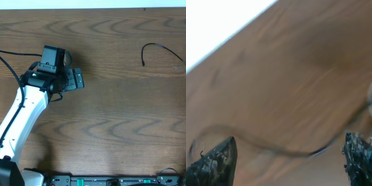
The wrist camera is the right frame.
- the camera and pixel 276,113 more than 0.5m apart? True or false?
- false
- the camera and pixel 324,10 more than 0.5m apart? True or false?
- false
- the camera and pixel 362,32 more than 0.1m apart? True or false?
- true
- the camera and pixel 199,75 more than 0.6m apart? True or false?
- false
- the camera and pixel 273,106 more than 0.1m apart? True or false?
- true
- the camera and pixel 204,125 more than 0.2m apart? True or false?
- true
